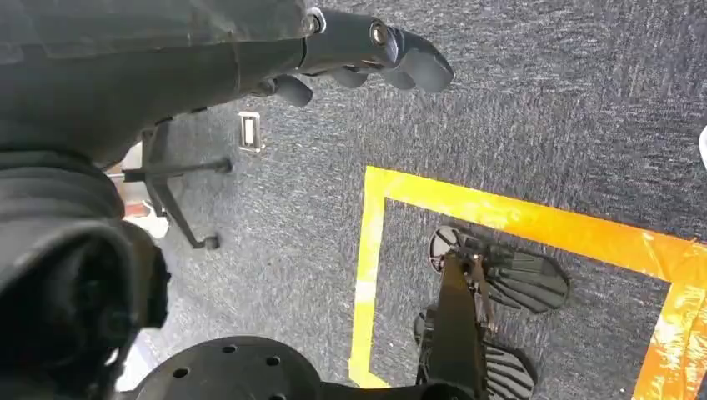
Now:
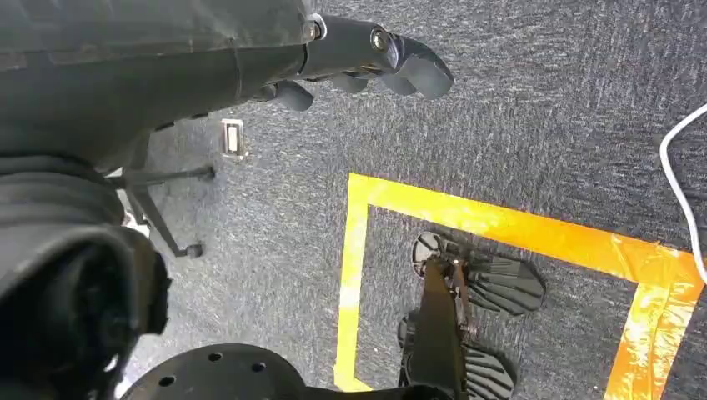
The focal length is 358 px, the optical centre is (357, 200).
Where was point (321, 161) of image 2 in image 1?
[337, 153]
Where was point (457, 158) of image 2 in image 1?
[477, 151]
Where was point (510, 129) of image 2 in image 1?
[534, 120]
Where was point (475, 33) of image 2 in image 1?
[499, 20]
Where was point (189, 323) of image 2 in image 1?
[206, 314]
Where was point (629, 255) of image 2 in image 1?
[661, 252]
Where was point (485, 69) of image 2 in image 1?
[508, 58]
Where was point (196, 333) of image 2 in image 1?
[213, 324]
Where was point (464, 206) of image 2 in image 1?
[484, 200]
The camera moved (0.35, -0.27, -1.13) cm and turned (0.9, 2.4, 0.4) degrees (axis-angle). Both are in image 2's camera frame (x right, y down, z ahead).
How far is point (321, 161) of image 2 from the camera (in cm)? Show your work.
Match in image 1: (337, 153)
Lens distortion: small
With the camera's turn undone = (337, 153) rotated by (-0.9, -2.4, -0.4) degrees = (322, 159)
Parallax in y = 159 − 161 = -2 px, too small to triangulate
Depth by eye ≈ 91.0 cm
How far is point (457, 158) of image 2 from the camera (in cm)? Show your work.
Match in image 1: (477, 151)
Lens distortion: small
With the camera's turn undone = (477, 151) rotated by (-0.9, -2.4, -0.4) degrees = (460, 157)
Parallax in x = 460 − 457 = 3 px, too small to triangulate
Depth by eye ≈ 68.0 cm
